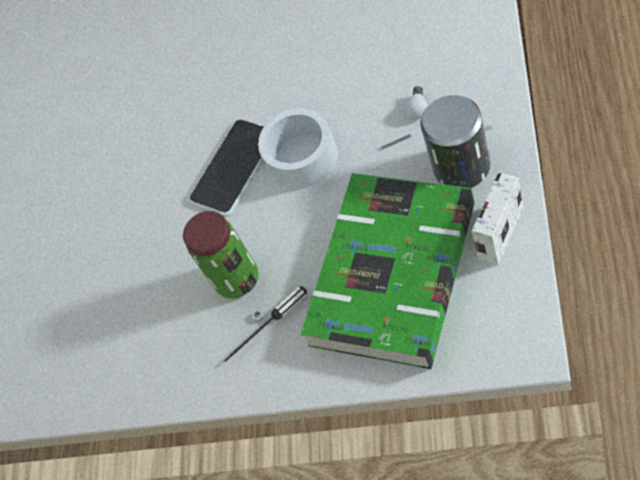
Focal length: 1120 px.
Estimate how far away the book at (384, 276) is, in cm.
141.5
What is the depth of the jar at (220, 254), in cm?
133.0
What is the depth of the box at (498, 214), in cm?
134.9
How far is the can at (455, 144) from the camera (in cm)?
143.3
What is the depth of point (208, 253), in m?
1.306
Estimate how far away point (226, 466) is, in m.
0.719
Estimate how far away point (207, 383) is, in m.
1.361
